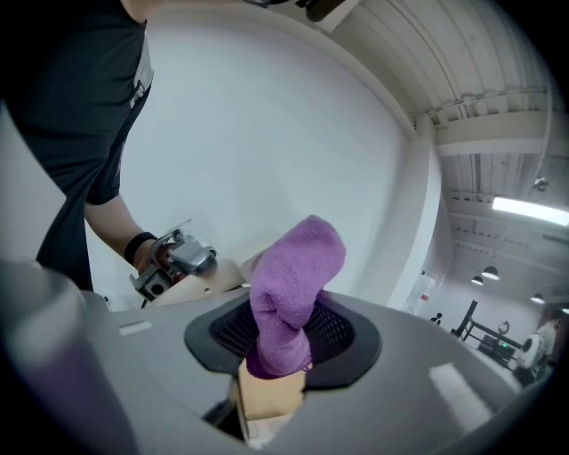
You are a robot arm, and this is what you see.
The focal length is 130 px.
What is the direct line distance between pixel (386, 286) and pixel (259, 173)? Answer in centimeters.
123.2 centimeters
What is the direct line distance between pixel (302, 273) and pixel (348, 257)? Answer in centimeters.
97.1 centimeters
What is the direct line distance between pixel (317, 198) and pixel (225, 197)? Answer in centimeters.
49.7 centimeters
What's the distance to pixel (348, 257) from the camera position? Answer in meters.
0.914 meters
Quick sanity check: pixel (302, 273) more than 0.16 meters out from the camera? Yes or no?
no
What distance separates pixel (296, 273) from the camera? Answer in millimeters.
78 millimeters
